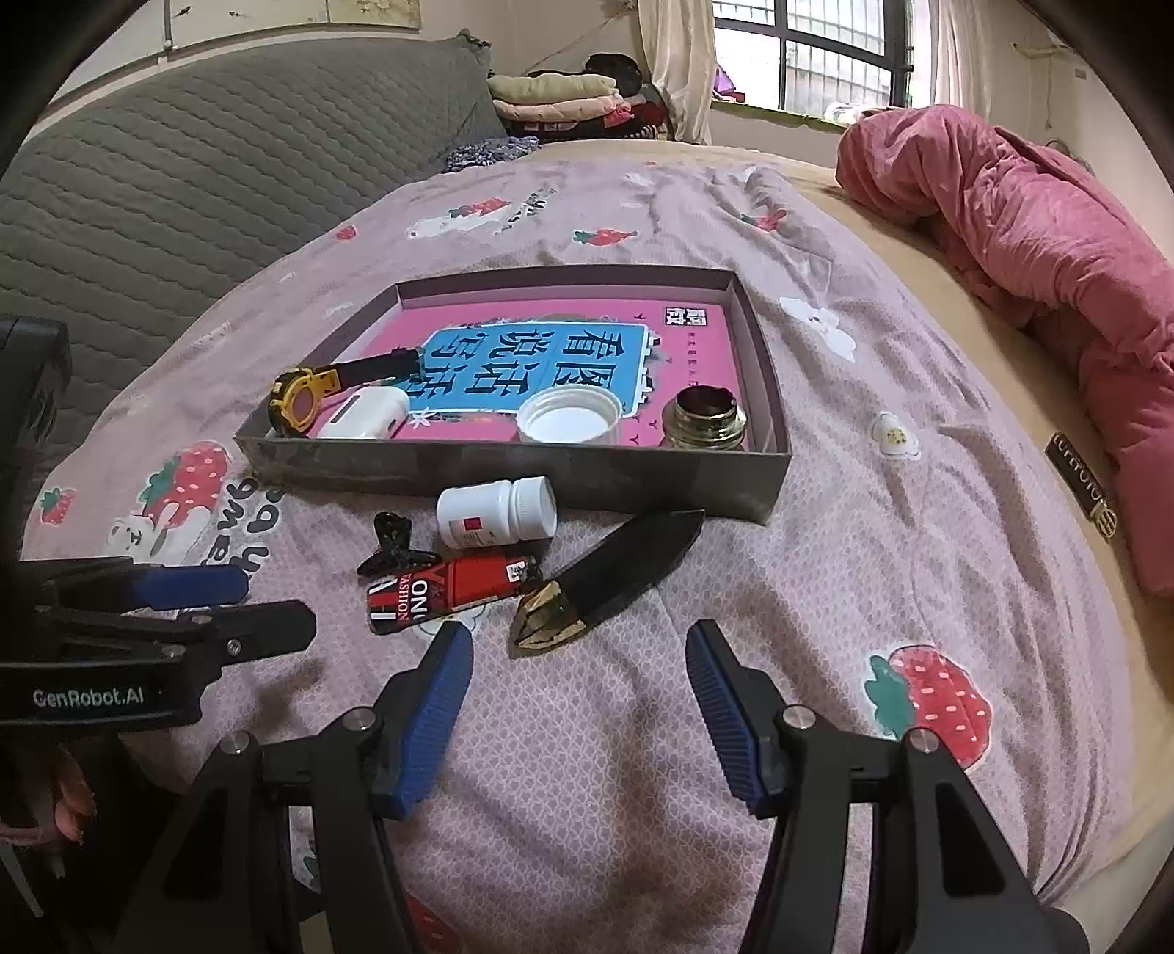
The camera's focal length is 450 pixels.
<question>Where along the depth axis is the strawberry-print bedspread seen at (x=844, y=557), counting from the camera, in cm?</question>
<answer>17.2</answer>
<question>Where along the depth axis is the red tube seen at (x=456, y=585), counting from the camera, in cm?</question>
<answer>18.3</answer>
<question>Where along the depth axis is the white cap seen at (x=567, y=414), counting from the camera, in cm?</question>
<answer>22.1</answer>
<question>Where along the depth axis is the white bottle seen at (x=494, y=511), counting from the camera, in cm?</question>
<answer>17.7</answer>
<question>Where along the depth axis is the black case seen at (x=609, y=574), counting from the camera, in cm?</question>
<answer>16.6</answer>
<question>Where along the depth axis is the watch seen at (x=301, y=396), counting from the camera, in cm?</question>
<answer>24.0</answer>
